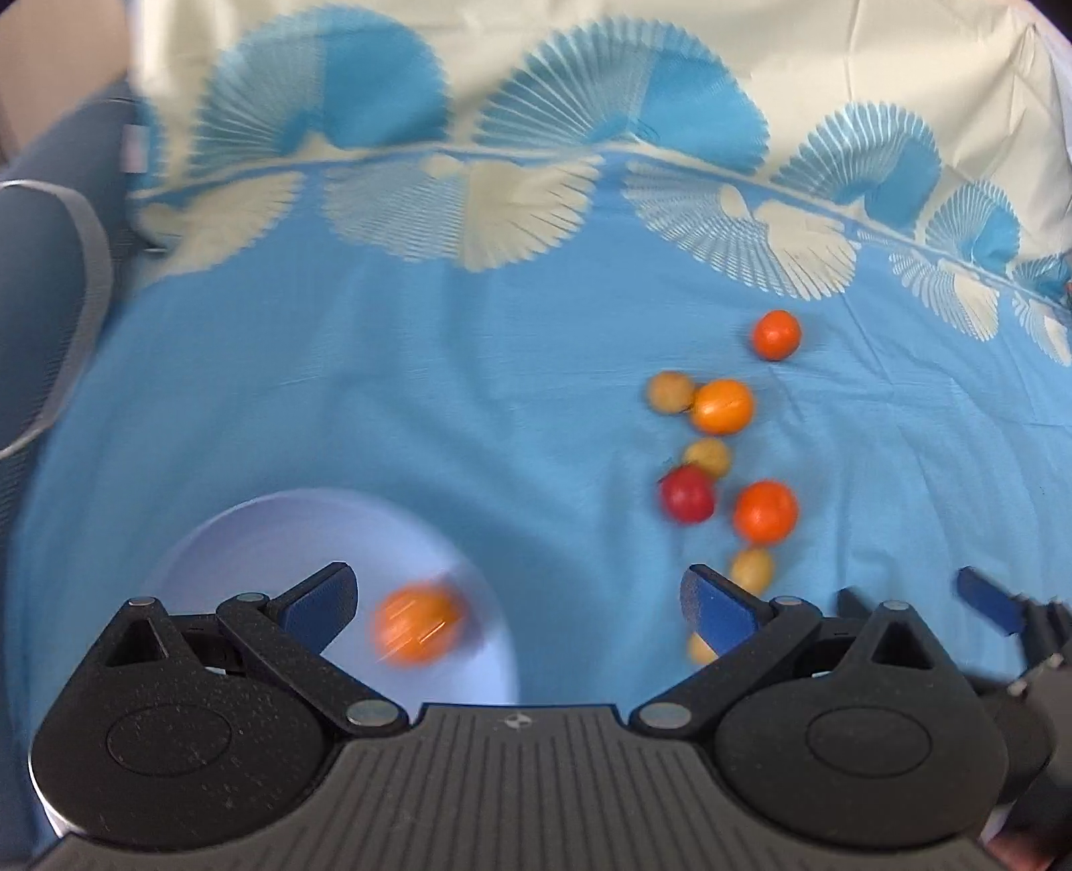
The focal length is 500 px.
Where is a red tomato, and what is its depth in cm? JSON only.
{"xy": [687, 491], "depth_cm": 25.4}
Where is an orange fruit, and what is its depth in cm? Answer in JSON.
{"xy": [723, 407], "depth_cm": 27.7}
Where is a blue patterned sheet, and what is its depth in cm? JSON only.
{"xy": [403, 309], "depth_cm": 31.4}
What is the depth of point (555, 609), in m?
0.23
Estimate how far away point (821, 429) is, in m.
0.30
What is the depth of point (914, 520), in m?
0.27
